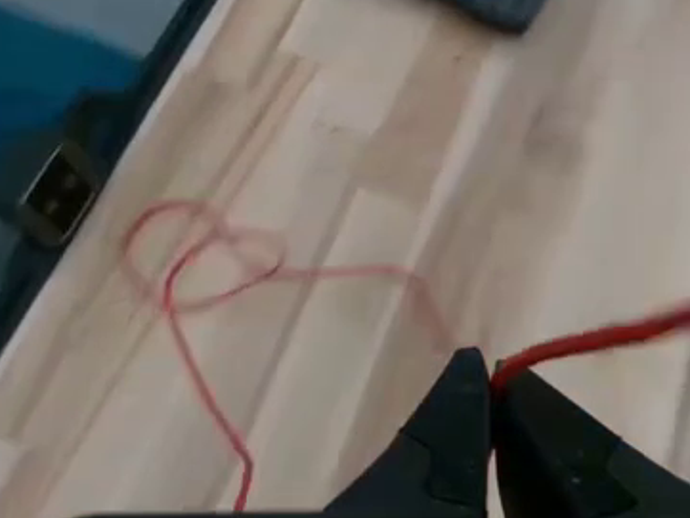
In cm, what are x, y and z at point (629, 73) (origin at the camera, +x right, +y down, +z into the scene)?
(19.7, -12.9, 40.9)

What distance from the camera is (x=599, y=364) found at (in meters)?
0.341

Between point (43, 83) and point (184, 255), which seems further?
point (43, 83)

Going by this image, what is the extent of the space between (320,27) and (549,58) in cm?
15.8

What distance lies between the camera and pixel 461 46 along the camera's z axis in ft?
1.375

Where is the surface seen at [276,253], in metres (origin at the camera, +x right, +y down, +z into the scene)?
(-0.039, -0.003, 0.372)

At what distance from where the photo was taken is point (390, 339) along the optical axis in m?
0.352

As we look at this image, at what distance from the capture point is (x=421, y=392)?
341mm

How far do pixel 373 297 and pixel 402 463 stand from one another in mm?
294

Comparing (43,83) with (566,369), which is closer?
(566,369)

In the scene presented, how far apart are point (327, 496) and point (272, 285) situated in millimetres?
120

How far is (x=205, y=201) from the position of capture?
0.385 m

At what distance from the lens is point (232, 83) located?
41.4cm

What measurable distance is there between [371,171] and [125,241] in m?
0.150

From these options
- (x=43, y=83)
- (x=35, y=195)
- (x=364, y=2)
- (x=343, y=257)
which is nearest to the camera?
(x=35, y=195)

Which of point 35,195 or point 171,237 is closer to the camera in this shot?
point 35,195

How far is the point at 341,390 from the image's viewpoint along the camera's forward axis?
1.125 feet

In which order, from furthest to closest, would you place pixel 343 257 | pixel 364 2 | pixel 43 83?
pixel 43 83, pixel 364 2, pixel 343 257

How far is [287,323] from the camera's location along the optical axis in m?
0.357

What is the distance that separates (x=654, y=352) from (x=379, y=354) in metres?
0.162

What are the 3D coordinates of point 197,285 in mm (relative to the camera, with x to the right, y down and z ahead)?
(-82, 16, 367)

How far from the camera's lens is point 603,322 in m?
0.350

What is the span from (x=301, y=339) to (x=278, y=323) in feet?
0.052
